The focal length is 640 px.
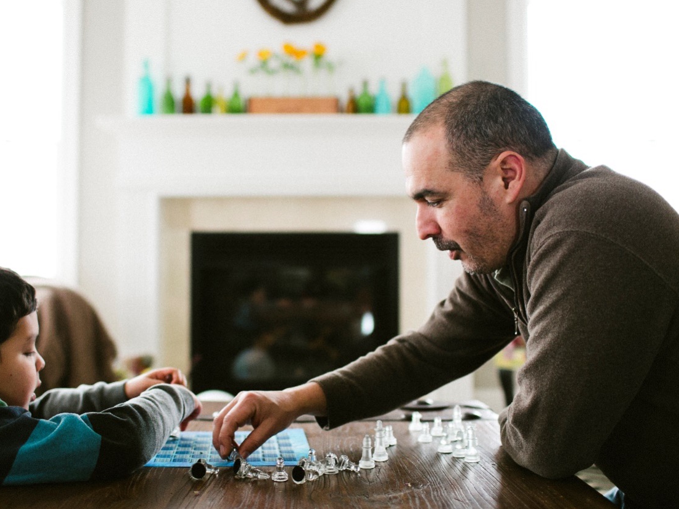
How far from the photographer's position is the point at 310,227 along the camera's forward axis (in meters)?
3.86

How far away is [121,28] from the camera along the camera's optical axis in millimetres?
3817

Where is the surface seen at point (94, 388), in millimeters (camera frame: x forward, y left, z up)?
(1279, 499, -273)

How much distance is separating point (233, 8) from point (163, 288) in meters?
1.73

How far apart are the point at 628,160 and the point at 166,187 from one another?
284cm

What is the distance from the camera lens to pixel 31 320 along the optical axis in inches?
42.3

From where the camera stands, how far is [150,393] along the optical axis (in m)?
1.09

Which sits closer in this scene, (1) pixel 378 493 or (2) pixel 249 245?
(1) pixel 378 493

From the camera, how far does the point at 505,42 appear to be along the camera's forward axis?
12.7 ft

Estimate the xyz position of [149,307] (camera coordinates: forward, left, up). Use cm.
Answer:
(367, 111, -31)

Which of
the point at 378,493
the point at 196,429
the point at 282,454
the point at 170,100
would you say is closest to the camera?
the point at 378,493

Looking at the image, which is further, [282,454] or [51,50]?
[51,50]

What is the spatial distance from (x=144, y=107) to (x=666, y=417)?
3274 mm

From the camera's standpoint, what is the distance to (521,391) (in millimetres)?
970

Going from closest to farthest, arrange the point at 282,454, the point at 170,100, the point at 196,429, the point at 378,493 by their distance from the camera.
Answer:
the point at 378,493
the point at 282,454
the point at 196,429
the point at 170,100

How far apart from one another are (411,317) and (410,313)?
0.03m

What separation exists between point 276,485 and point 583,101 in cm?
378

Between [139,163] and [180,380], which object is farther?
[139,163]

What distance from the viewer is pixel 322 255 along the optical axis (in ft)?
12.6

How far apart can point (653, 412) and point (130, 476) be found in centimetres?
78

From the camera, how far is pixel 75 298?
10.4 ft

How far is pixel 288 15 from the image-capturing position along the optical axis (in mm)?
3771

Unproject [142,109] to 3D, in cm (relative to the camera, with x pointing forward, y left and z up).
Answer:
(361, 112, 83)
